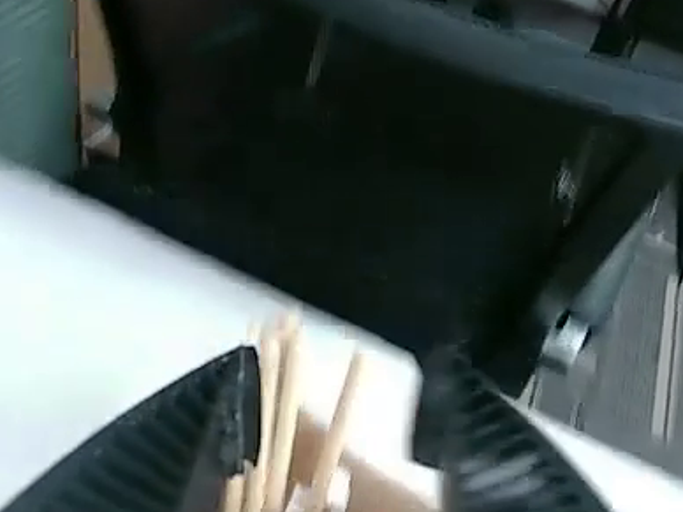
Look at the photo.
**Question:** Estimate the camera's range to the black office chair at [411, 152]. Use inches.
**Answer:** 20.2 inches

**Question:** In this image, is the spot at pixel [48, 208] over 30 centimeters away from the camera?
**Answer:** yes

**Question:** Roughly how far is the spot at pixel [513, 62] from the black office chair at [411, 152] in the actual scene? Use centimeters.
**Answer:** 10.7 centimeters

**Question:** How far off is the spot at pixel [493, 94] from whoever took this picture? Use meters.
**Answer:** 0.449 meters

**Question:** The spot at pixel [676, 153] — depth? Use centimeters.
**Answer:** 42.3 centimeters

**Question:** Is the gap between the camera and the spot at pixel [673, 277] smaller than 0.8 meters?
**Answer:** no

